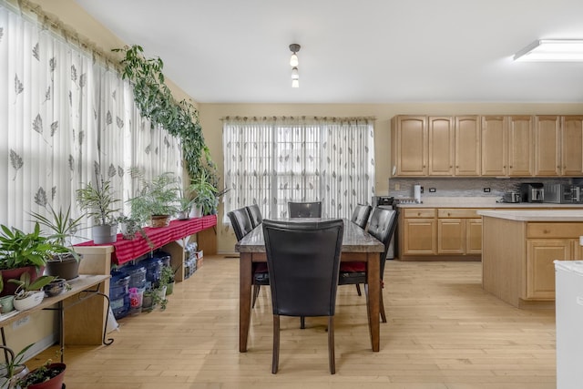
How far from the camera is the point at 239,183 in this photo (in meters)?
4.99

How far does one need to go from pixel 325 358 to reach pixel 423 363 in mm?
633

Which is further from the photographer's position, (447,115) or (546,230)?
(447,115)

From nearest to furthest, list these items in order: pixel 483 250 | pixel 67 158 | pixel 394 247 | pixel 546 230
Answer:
pixel 67 158 → pixel 546 230 → pixel 483 250 → pixel 394 247

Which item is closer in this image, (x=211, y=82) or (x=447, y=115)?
(x=211, y=82)

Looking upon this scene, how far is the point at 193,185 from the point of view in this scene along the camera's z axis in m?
4.08

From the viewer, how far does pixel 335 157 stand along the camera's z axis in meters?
4.99

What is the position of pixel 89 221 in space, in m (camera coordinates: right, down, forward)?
(-1.74, 0.24, 2.47)

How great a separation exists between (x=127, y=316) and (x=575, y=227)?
415 centimetres

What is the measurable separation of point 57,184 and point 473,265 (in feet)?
16.7

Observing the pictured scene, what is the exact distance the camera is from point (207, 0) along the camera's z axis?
2.31 metres

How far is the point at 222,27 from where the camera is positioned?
269 cm

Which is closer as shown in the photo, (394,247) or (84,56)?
(84,56)

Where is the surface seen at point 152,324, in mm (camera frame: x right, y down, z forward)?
(-1173, 1100, 2428)

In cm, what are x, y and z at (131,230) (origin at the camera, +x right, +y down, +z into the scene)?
(-136, 31, 244)

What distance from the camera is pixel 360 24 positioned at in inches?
104

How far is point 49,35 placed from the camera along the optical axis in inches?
80.9

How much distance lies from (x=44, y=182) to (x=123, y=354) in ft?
4.31

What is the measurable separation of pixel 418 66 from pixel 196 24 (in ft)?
8.57

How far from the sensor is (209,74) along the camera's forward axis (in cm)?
378

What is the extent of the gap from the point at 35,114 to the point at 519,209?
5.85m

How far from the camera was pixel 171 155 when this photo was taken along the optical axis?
4.04m

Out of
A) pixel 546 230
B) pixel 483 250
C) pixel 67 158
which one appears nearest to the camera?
pixel 67 158
